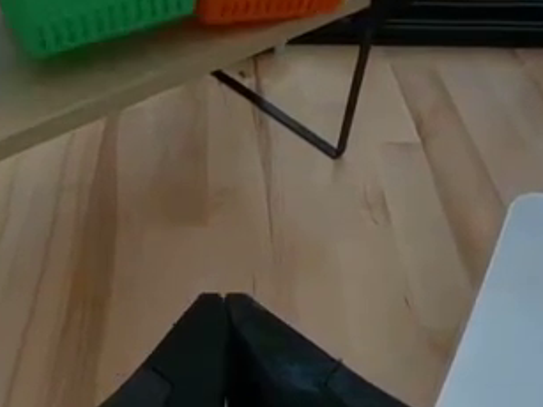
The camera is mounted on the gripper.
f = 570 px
(1) depth check: pixel column 253, row 372 beyond pixel column 478, row 402? Reply YES or NO.
Solution: NO.
(2) How much more remote from the camera is pixel column 361, row 246 than pixel column 444, row 367? Answer in meters.
Solution: 0.065 meters.
(3) How far from the camera would you say pixel column 68, row 126 is? Answer in meters.
Solution: 0.275 meters.
(4) I'd like the distance from the camera to pixel column 211, row 6. Answer in meters.
Solution: 0.316 meters.
(5) How far does the camera sit from pixel column 244, row 39? Answer in meters.
Solution: 0.335 meters.
(6) Find the distance between pixel column 244, row 39 and pixel column 253, row 372. Answer in meters.
Solution: 0.281 meters.
(7) what is distance between pixel column 68, row 126 and pixel column 478, row 402
Answer in meters.
Solution: 0.271 meters.
(8) Straight-line distance, pixel column 444, row 367 to pixel column 361, row 246? Answer in meters.
Solution: 0.102 meters.
